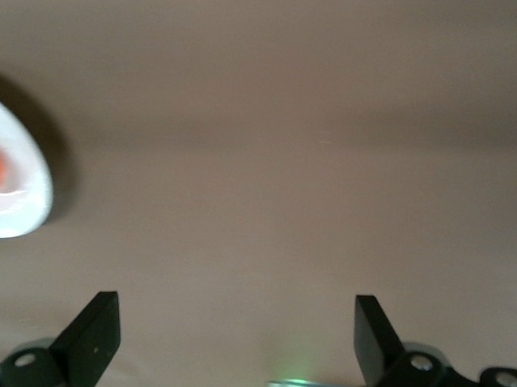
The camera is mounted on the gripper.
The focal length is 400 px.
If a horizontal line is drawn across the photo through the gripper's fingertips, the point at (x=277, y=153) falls above it.
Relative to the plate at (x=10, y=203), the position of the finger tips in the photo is lower.
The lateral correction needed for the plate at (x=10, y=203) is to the left.
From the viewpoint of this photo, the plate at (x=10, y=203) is 0.49 m away.
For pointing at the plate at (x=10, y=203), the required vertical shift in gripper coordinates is down.
